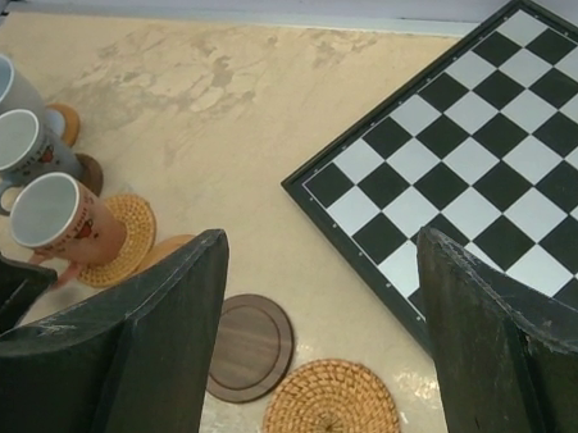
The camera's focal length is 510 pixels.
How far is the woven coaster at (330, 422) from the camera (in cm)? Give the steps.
Actual size ≈ 10.4 cm
Opposite edges: (264, 419), (397, 419)
Size in the image = 397 - 264 = 133 px
Distance from the camera = focal length * actual size / size in the image = 510 * 10.4 / 133 = 39.9 cm
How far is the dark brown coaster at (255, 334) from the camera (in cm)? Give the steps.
Actual size ≈ 8.5 cm
Opposite edges: (242, 402), (264, 298)
Size in the image = sqrt((264 - 242)^2 + (402 - 298)^2) = 106 px
Distance from the camera = focal length * actual size / size in the image = 510 * 8.5 / 106 = 40.9 cm
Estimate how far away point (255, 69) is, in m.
0.578
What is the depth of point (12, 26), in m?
0.726
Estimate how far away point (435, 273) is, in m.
0.125
